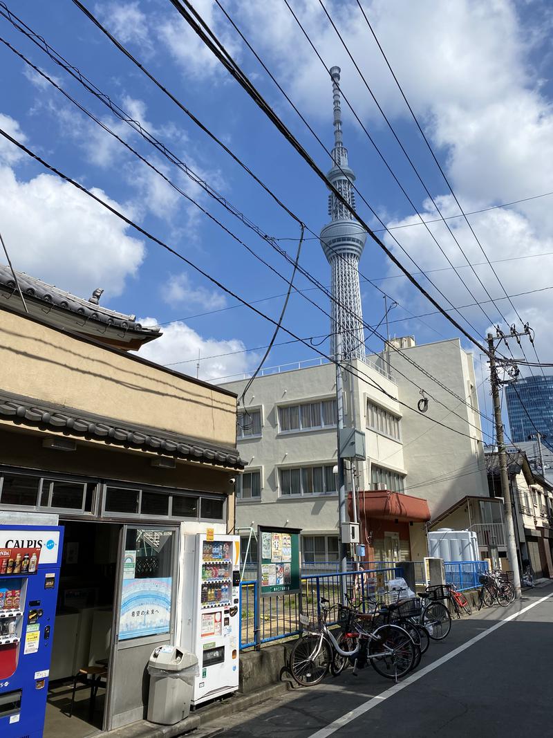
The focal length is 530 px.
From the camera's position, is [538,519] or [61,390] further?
[538,519]

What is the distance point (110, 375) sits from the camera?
7410 millimetres

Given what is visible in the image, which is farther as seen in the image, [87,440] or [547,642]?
[547,642]

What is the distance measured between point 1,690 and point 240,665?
3.71 metres

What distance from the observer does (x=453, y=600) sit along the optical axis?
15.6 m

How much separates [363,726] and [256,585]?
2.72 metres

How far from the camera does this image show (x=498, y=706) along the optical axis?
22.7 ft

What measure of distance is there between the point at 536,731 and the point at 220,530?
4.79m

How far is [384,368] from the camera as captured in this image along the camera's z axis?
3416 cm

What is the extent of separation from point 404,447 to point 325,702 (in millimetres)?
25503

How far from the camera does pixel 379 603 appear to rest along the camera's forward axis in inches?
423

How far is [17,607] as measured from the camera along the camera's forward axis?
5.29 metres

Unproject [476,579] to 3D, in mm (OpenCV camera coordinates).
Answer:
(7261, 7625, 19266)

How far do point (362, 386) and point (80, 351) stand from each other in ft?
70.6

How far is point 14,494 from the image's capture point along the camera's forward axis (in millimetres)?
5824

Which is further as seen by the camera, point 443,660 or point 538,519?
point 538,519

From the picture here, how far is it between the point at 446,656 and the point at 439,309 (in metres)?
6.69

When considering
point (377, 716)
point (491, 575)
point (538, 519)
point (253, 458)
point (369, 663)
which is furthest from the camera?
point (538, 519)

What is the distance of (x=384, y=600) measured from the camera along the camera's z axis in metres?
12.2

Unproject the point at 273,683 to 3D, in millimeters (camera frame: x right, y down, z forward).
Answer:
(-48, 4872, 8242)

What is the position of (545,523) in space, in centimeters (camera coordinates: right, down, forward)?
(2222, 1281, 4394)

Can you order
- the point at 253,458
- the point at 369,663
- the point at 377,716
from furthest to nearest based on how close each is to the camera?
the point at 253,458 > the point at 369,663 > the point at 377,716

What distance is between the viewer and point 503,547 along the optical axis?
97.9ft
